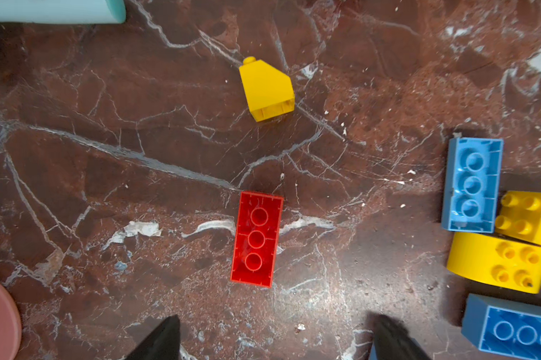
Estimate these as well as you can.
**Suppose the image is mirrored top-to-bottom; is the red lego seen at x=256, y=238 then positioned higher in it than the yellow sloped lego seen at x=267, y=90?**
yes

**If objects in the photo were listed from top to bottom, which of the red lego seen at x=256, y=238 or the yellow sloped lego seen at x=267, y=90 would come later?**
the red lego

